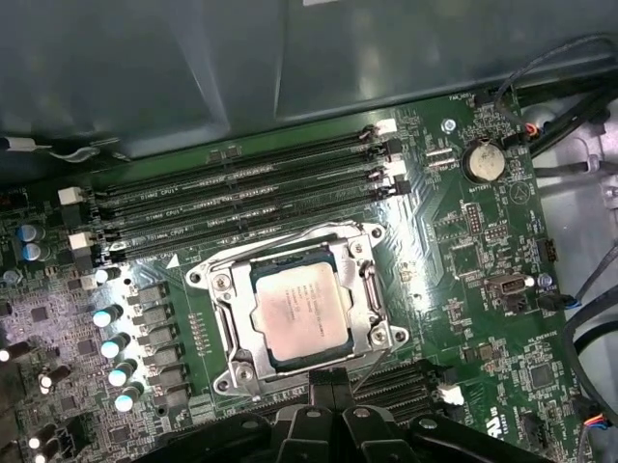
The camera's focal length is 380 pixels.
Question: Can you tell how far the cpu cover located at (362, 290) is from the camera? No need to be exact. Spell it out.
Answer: Nineteen centimetres

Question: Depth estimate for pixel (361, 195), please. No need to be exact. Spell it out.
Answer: Twenty centimetres

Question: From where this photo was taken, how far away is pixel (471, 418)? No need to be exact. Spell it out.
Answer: Twenty-one centimetres

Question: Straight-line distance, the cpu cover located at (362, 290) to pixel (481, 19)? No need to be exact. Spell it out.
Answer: Twelve centimetres

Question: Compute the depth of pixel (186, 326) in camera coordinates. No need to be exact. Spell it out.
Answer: Nineteen centimetres

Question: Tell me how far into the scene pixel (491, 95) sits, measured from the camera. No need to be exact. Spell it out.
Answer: Twenty centimetres

